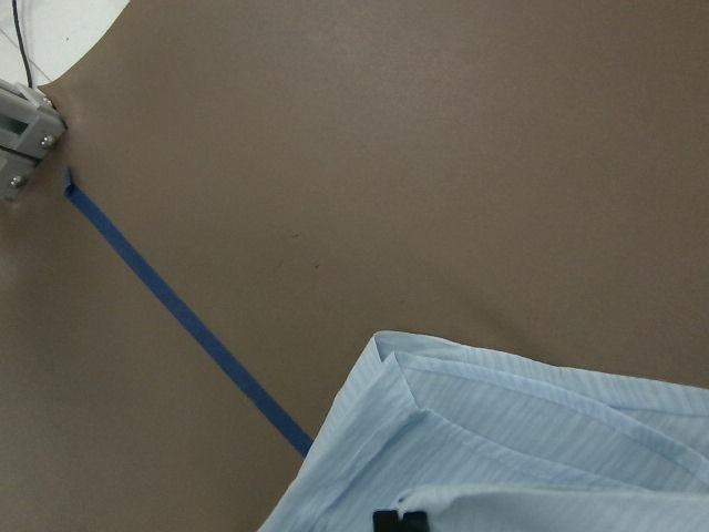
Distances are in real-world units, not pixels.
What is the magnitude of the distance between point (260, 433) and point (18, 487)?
16.9cm

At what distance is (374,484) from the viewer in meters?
0.257

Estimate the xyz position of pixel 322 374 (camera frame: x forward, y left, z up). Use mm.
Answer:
(271, 17, -58)

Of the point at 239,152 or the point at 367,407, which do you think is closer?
the point at 367,407

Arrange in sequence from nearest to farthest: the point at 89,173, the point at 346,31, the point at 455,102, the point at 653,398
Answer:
the point at 653,398 → the point at 455,102 → the point at 346,31 → the point at 89,173

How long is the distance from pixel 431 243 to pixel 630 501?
0.138 metres

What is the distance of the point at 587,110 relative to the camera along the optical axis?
9.72 inches

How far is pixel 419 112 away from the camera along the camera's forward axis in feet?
0.891

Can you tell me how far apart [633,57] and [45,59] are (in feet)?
1.630

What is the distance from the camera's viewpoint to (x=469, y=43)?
0.268m

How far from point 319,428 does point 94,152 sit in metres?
0.222

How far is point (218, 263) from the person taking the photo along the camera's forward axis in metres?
0.294

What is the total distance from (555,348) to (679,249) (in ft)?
0.230

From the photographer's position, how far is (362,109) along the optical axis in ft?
0.920

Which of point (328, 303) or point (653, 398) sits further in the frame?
point (328, 303)

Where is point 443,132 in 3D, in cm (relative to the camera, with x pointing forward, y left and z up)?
(26.7, -4.6, 6.9)

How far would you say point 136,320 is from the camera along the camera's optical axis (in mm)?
305

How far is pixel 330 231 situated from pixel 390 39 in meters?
0.110

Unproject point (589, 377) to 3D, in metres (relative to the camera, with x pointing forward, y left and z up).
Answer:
(0.234, -0.107, -0.052)

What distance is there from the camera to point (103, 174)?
0.321 metres

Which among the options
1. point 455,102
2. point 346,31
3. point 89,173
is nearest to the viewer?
point 455,102

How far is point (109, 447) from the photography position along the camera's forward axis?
301 mm

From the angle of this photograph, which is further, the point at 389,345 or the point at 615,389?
the point at 389,345
